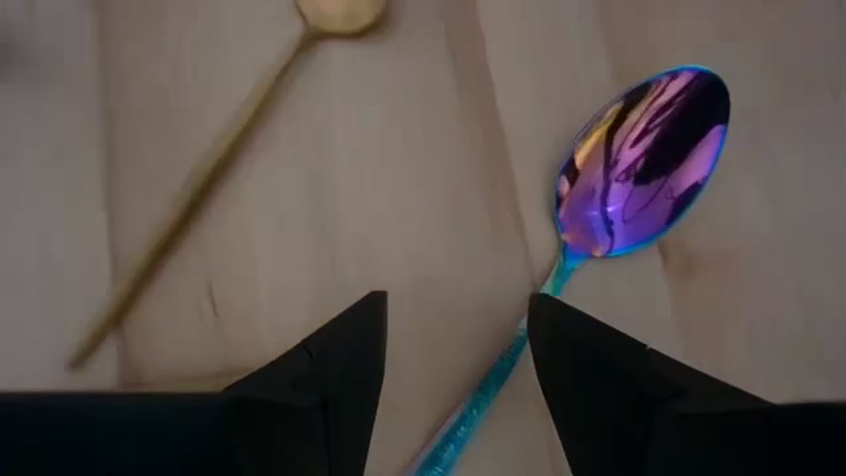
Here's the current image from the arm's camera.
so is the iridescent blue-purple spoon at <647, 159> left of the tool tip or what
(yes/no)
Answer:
No
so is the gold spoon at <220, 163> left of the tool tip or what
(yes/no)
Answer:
Yes
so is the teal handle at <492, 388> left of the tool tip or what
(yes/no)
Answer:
No
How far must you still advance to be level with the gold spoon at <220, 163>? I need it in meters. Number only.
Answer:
0.05
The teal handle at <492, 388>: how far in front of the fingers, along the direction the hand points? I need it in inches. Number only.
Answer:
1
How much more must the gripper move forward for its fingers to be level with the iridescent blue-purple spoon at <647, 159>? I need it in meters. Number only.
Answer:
0.04
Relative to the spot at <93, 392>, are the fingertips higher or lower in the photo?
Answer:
Higher
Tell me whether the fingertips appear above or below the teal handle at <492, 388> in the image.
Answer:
Above
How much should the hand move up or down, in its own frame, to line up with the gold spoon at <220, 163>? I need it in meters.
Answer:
up 0.03
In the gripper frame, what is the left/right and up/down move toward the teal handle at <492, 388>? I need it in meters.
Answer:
right 0.01 / down 0.04
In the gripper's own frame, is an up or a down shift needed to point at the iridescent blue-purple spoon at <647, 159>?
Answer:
up
